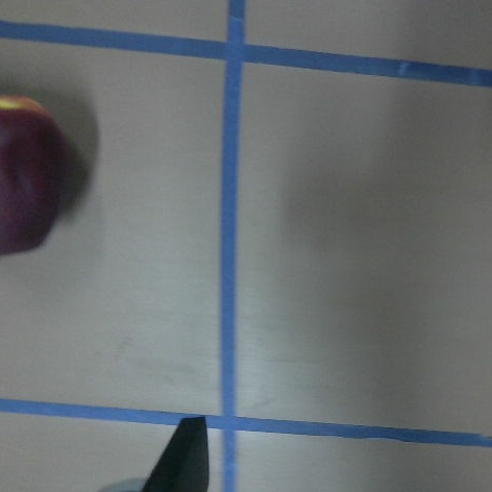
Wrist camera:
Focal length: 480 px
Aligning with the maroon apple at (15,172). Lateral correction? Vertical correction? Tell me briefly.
I'd say 0.162 m left and 0.087 m up.

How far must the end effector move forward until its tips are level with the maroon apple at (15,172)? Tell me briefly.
0.089 m more.

